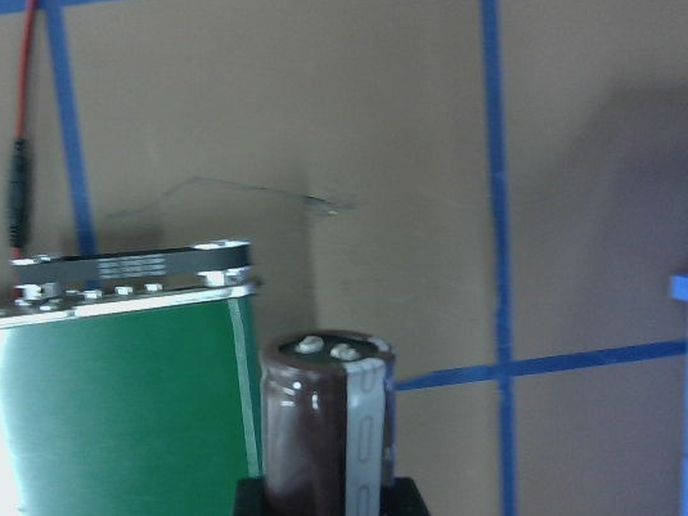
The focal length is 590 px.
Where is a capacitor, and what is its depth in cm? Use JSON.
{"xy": [325, 378], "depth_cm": 12.8}
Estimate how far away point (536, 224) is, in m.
0.34
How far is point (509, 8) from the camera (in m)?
0.32
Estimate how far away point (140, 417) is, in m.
0.28
